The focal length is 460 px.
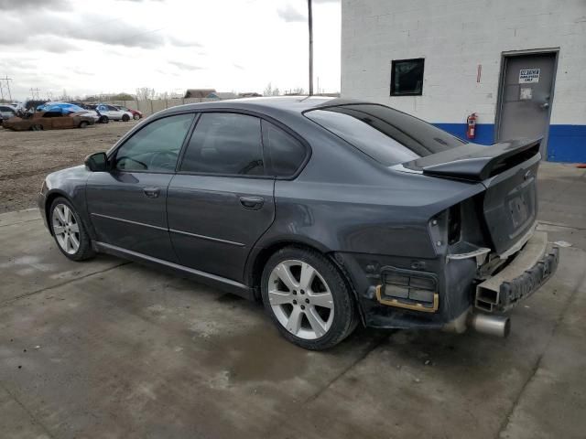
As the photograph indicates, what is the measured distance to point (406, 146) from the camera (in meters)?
2.99

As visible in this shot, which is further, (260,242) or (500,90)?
(500,90)

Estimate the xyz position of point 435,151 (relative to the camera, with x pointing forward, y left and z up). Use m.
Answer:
(3.09, -0.95, 0.46)

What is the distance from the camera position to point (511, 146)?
283 cm

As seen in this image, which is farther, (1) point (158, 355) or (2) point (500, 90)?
(2) point (500, 90)

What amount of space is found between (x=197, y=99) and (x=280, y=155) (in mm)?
47677

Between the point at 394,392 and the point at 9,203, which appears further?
the point at 9,203

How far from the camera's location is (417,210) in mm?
2352

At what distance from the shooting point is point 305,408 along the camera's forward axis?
2445 millimetres

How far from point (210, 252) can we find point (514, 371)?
82.4 inches

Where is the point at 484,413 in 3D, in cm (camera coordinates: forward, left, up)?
(236, -98, -99)

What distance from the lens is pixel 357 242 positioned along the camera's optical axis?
255 cm

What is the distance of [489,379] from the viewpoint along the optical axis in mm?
2646

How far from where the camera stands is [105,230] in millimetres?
4184

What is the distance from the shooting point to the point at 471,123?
1017cm

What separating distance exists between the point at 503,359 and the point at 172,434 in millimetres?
1970

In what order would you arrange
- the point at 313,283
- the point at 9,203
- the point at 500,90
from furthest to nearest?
1. the point at 500,90
2. the point at 9,203
3. the point at 313,283

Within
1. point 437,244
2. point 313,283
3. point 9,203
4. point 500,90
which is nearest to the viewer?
point 437,244

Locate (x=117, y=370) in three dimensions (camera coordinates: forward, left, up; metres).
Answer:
(2.82, 1.07, -0.92)

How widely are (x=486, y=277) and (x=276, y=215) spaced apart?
4.11 feet

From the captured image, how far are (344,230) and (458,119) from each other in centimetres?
891

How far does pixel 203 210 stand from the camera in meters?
3.25

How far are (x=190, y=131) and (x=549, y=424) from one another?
2.91 metres
